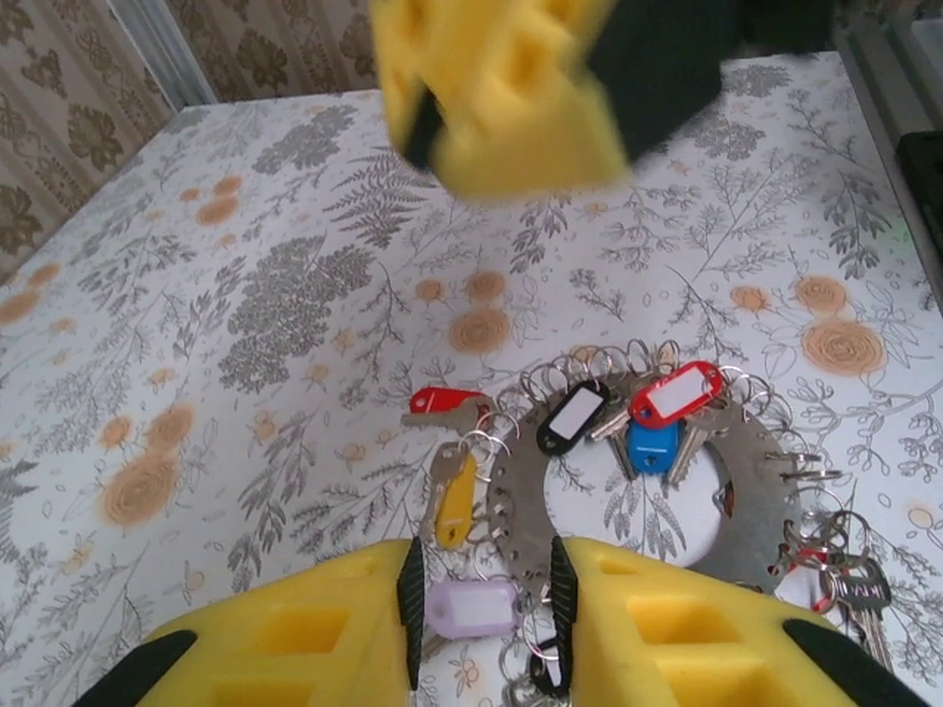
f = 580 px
If the picture were rotated 90 degrees to the left, would the lilac tag at pixel (472, 604) sit below or above the keys at pixel (675, 395)?
below

From the camera's view, which side of the keys at pixel (675, 395) should you push, right or left, to slide it toward the lilac tag at pixel (472, 604)?
right

